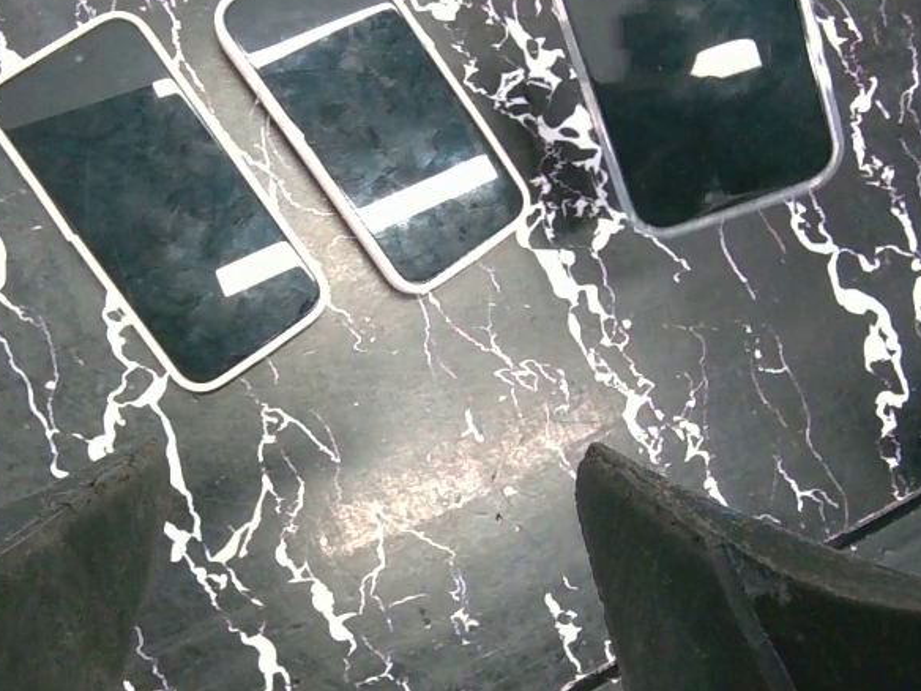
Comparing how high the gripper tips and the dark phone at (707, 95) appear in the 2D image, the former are lower.
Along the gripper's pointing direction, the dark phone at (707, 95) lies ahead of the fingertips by 5.8 in.
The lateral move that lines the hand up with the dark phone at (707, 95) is 4.6 in to the right.
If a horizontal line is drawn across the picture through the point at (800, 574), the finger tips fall above it.
